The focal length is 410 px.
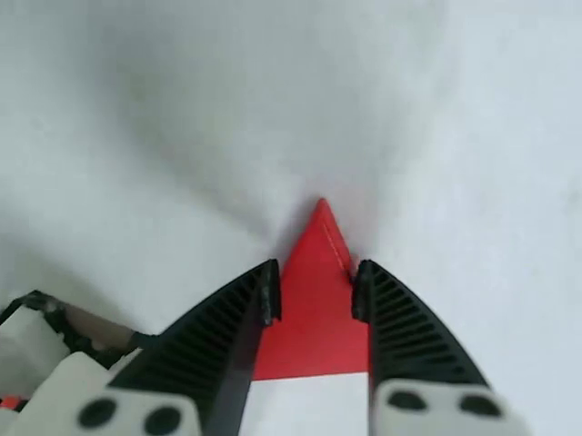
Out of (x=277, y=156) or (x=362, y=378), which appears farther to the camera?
(x=362, y=378)

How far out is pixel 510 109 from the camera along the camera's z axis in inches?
3.69

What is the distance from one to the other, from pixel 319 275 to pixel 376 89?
59 mm

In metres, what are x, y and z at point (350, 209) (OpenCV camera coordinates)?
(0.015, -0.003, 0.117)

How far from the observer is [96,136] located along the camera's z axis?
0.398 feet

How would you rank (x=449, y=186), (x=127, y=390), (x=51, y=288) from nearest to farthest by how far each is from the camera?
(x=127, y=390), (x=449, y=186), (x=51, y=288)

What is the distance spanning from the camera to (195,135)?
4.50 inches

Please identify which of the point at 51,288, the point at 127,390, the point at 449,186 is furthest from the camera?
the point at 51,288

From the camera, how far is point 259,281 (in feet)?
0.383

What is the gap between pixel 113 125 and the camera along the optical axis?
0.118 metres

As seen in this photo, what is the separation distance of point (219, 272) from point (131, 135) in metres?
0.053

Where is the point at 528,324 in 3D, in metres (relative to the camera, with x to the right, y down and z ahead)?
(0.070, 0.033, 0.126)

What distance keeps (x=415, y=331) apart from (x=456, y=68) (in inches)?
2.38

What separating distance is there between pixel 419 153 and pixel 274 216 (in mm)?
46

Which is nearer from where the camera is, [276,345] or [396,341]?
[396,341]

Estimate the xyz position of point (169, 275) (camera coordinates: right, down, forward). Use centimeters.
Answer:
(-4.7, 2.1, 14.8)

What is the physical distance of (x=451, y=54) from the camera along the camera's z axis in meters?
0.090

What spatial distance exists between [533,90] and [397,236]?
0.162 ft

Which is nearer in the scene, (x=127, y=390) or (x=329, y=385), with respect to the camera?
(x=127, y=390)

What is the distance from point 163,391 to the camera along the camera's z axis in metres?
0.082

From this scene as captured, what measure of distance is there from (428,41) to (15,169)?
0.432 feet

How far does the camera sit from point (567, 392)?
5.46 inches

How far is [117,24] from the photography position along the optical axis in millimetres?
101
